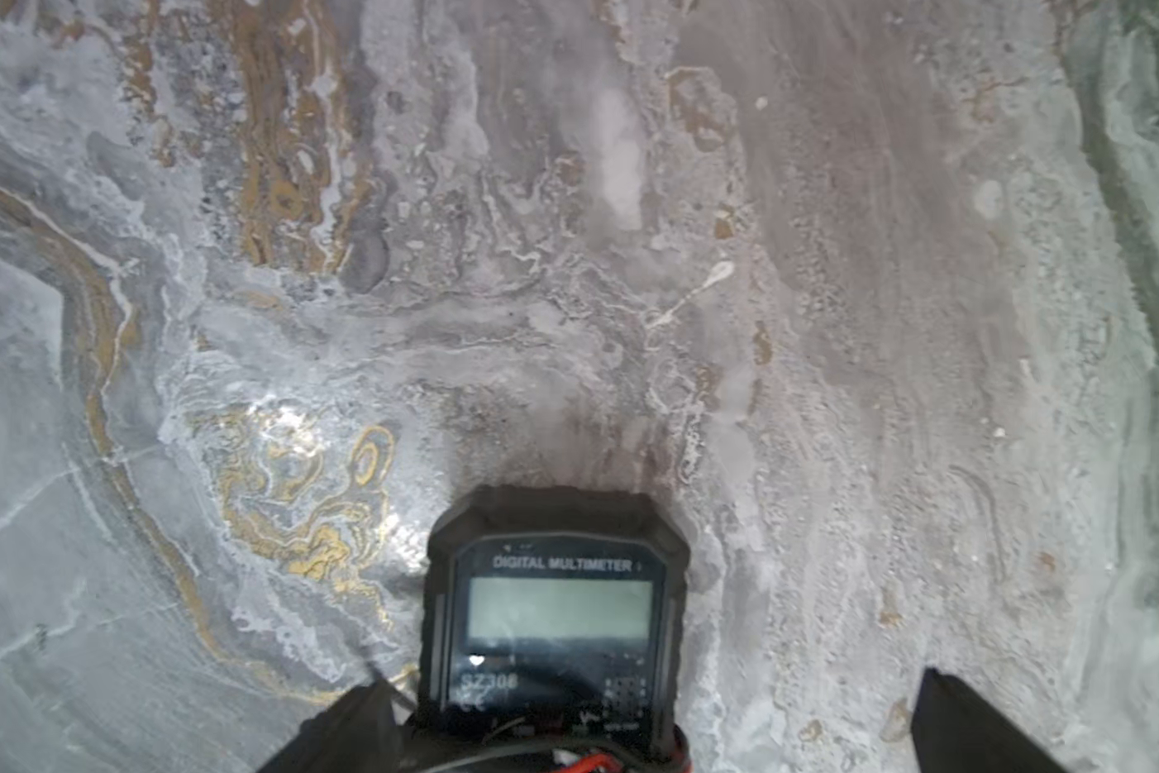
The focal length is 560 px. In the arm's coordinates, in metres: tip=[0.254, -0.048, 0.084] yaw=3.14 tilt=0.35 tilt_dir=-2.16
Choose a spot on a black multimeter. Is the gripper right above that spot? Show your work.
Black multimeter: at (555, 576)
Going straight down, the gripper lands at: (619, 571)
Offset right in the image ~ -0.016 m
Offset up in the image ~ 0.000 m
Image right, in the arm's axes = (cos(yaw), sin(yaw)) = (cos(3.14), sin(3.14)) = (-1.000, 0.002)
Image up, in the arm's axes = (-sin(yaw), cos(yaw)) = (-0.002, -1.000)
Move = offset right * image right + offset up * image up = -0.016 * (-1.000, 0.002) + 0.000 * (-0.002, -1.000) = (0.016, 0.000) m
Goal = tip + move = (0.254, -0.048) + (0.016, 0.000) = (0.270, -0.048) m
Length of the move = sqrt(0.016**2 + 0.000**2) = 0.016 m
Lined up (within 0.02 m)? 0.016 < 0.02, so yes
